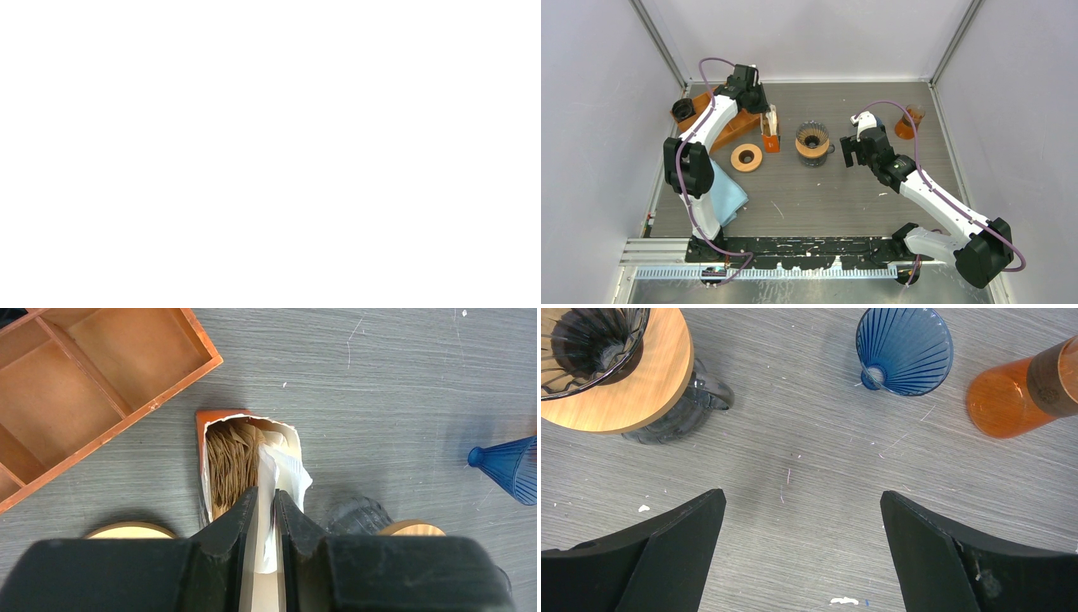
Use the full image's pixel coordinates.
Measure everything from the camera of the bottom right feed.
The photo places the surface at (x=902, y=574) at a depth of 119 millimetres.
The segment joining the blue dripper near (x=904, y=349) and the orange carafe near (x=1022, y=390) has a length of 127 millimetres.
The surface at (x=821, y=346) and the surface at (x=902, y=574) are 276 millimetres apart.
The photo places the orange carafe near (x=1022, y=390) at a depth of 275 millimetres.
